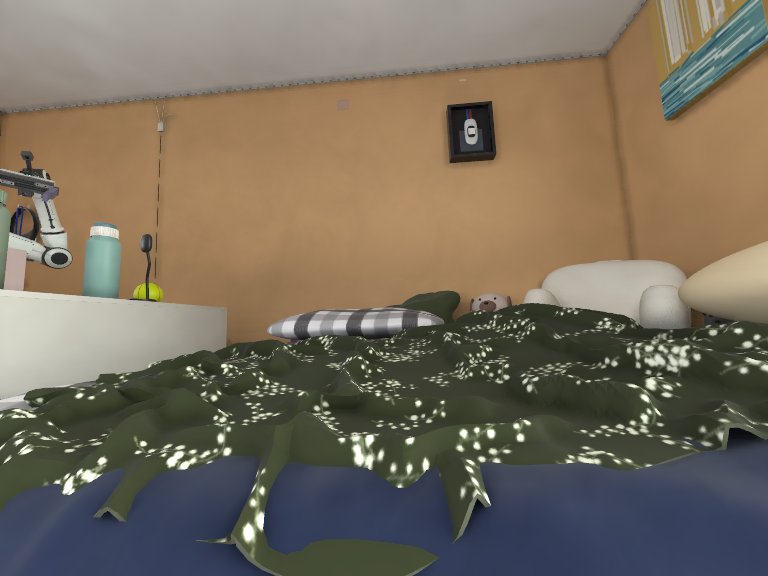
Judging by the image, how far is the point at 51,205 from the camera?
117.4 centimetres

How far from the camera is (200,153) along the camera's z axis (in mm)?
1869

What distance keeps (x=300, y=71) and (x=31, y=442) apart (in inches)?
80.44

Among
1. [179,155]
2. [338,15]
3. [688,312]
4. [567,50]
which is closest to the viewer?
[688,312]

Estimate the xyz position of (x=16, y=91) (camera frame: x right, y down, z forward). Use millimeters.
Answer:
(-2208, -1181, 1845)

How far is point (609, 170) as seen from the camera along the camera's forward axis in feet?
5.481

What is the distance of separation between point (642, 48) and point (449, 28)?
0.935 m

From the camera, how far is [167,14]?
1.433 m

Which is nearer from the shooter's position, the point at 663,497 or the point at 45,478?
the point at 663,497

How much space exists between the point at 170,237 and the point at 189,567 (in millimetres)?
2019

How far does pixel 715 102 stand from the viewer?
3.798 feet

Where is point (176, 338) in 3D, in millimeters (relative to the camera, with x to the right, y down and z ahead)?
(-783, 191, 1158)

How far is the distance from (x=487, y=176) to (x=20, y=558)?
6.246 feet

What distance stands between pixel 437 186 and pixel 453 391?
1444 mm

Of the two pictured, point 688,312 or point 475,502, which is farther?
point 688,312

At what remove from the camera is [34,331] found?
2.358 ft

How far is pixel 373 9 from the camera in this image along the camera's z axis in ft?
4.749

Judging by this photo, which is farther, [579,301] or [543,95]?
[543,95]

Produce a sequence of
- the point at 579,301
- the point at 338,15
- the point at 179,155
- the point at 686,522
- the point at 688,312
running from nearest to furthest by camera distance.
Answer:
the point at 686,522 < the point at 688,312 < the point at 579,301 < the point at 338,15 < the point at 179,155

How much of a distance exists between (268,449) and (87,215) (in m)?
2.397

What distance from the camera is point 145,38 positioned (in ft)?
5.070

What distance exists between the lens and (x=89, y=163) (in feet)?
6.296

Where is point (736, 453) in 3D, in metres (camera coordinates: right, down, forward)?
(0.312, 0.146, 0.272)
